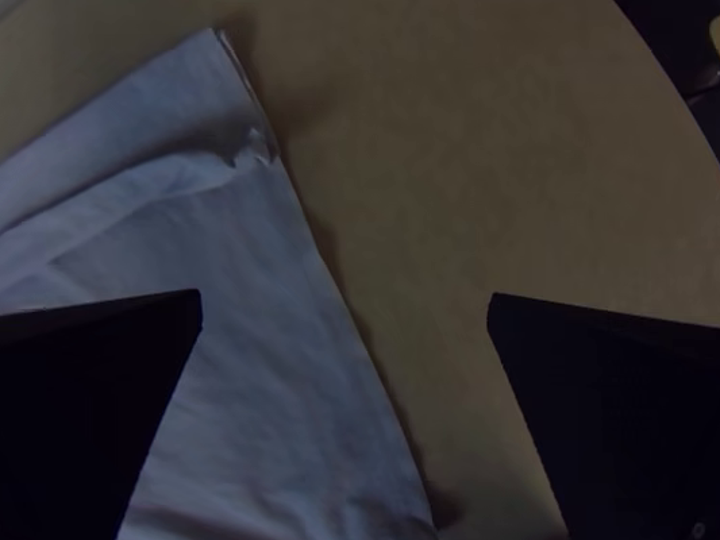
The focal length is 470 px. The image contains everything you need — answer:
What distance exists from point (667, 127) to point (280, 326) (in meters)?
0.302

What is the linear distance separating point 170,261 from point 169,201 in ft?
0.133

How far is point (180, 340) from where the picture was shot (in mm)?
98

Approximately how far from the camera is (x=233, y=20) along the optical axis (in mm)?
304

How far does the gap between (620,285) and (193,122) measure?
1.016 feet

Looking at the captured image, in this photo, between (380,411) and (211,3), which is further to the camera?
(211,3)

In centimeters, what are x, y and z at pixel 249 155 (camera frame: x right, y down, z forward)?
(-7.2, -7.3, 28.9)

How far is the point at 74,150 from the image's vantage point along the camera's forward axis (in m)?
0.305

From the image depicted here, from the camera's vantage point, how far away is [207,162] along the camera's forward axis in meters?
0.273

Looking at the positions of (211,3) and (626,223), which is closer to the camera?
(626,223)

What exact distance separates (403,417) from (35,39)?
1.492 ft

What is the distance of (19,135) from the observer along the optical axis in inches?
12.46

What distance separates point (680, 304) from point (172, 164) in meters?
0.353

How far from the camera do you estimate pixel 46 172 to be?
1.001 feet

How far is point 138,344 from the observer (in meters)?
0.079

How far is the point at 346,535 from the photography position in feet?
0.899

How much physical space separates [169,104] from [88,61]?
0.109 meters

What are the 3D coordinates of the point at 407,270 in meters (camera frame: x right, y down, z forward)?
(0.029, 0.001, 0.284)

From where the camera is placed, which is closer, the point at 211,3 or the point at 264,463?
the point at 264,463

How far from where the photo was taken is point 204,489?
0.932 feet

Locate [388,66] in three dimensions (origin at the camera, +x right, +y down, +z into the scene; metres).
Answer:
(0.020, -0.136, 0.291)
